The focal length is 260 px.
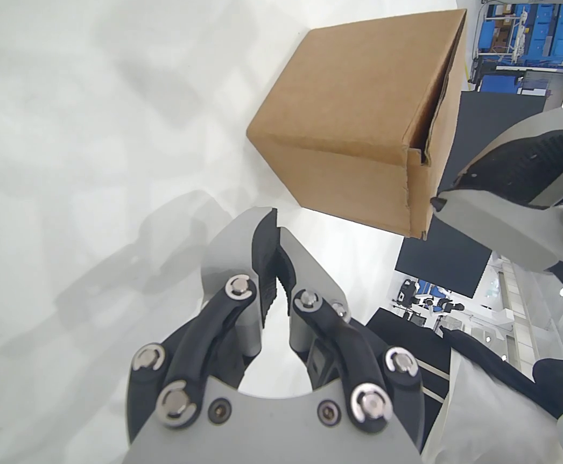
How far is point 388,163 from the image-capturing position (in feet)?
0.327

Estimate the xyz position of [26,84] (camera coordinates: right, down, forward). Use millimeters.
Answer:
(-72, -41, 65)

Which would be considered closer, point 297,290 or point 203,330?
point 203,330

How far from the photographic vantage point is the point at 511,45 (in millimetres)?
4922

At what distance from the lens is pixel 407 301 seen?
20.872ft

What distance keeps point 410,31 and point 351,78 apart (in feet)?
0.110

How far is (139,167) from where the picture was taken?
0.317 feet

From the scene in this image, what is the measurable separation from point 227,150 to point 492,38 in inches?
303.55

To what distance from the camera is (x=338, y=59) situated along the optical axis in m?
0.125

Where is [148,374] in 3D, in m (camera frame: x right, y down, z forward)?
(-0.034, 0.037, 0.064)

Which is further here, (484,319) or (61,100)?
(484,319)

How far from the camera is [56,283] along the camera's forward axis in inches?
3.30

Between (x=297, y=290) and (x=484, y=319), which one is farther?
(x=484, y=319)

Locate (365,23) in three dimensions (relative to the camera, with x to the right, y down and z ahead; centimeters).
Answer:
(4.3, -10.7, 12.8)

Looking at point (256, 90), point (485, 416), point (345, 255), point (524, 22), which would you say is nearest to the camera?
point (256, 90)

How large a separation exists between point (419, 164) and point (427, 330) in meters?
0.804

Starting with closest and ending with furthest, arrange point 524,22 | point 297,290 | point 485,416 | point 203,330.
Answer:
point 203,330
point 297,290
point 485,416
point 524,22

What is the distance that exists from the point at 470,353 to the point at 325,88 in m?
0.826

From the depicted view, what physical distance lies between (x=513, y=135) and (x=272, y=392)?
27.2 centimetres

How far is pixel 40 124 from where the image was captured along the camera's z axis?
0.070m

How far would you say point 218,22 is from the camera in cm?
10.6

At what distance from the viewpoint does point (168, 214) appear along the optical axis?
11.2 cm

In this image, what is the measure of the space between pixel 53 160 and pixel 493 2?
7.175 m
